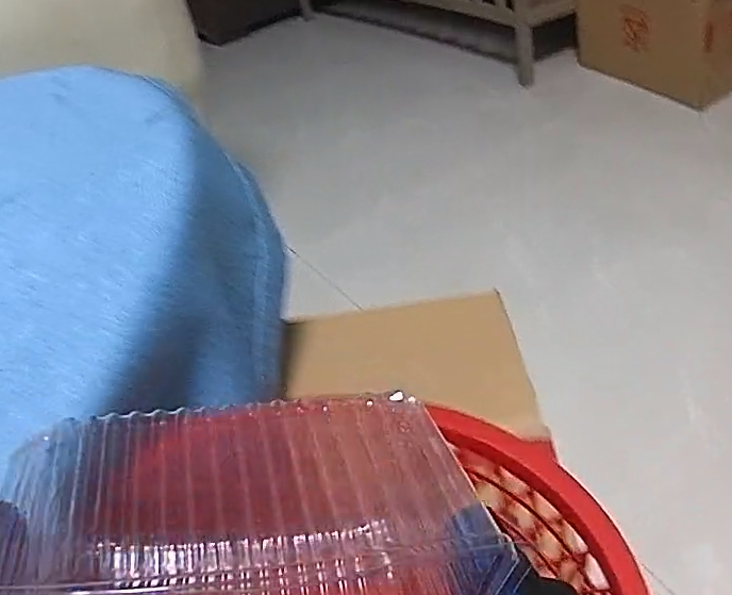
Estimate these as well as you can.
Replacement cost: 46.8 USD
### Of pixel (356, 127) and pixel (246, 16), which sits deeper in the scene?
Pixel (246, 16).

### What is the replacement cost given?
46.8 USD

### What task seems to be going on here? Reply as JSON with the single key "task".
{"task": "handling a clear plastic container over a red basket"}

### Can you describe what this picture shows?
A clear ribbed plastic container is in front of a red basket, with light blue fabric to the left and cardboard on a pale floor.

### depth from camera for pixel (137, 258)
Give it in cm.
About 29.7 cm.

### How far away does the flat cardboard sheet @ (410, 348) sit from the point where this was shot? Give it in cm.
About 46.7 cm.

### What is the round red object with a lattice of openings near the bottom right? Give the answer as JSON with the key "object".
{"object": "plastic basket"}

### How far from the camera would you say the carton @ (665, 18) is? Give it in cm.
About 152.2 cm.

